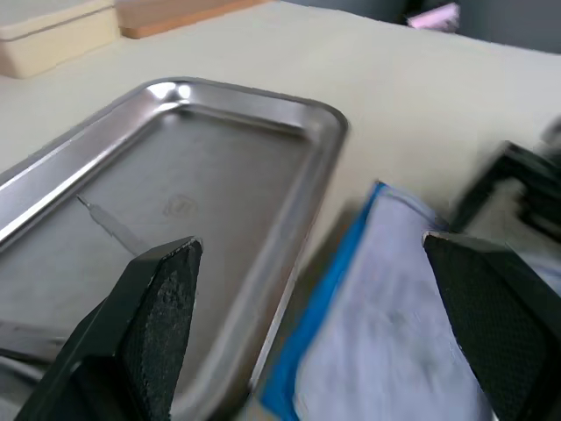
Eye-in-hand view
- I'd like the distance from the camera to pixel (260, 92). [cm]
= 33.0
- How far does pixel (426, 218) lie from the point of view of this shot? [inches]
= 9.2
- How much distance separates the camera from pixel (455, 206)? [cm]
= 23.5
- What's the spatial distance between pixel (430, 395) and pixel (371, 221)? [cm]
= 10.3
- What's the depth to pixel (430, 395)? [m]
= 0.153
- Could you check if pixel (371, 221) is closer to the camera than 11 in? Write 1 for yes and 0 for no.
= 1
